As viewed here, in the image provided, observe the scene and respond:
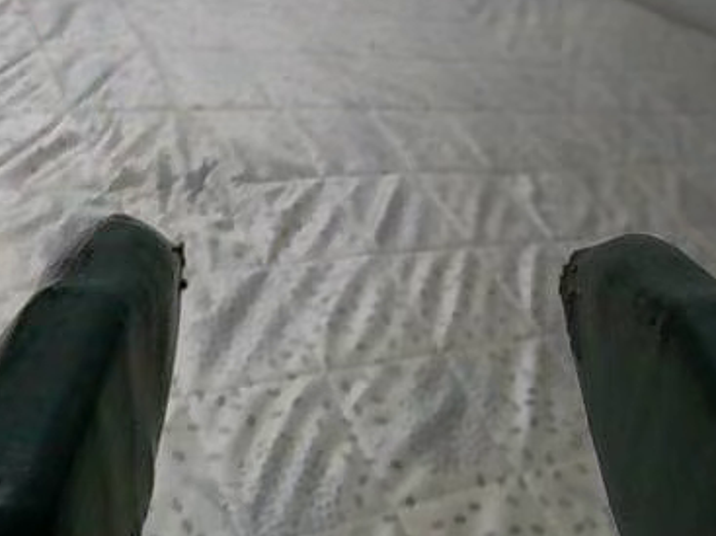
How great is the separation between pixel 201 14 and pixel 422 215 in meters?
0.324

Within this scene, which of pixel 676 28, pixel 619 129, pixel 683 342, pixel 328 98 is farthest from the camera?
pixel 676 28

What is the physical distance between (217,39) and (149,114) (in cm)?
15.7

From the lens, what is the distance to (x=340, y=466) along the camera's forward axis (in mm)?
472

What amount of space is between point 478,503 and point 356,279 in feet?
0.596

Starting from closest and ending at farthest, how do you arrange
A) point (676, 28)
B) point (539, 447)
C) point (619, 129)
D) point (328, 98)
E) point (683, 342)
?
point (683, 342) < point (539, 447) < point (328, 98) < point (619, 129) < point (676, 28)

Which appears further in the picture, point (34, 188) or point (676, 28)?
point (676, 28)

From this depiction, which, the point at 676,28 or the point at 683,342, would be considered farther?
the point at 676,28

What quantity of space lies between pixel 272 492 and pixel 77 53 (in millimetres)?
437

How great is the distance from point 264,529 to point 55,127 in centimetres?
35.1

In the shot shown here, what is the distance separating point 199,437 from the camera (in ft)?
1.487

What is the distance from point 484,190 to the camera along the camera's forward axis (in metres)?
0.727

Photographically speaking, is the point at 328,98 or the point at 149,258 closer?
the point at 149,258

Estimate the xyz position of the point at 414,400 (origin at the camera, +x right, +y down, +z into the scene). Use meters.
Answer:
(0.037, 0.087, 0.526)

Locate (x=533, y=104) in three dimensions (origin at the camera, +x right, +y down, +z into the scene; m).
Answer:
(0.194, -0.182, 0.881)

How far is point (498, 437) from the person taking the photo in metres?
0.530

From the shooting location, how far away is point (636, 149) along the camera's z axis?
0.887m

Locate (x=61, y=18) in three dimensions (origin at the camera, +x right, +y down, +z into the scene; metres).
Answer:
(-0.273, -0.230, 0.703)

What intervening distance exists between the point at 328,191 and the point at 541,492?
0.282 metres

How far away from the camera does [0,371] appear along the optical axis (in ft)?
0.205

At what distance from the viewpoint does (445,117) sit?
0.798 meters

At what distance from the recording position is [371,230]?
63.4 centimetres

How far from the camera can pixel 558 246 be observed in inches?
27.78
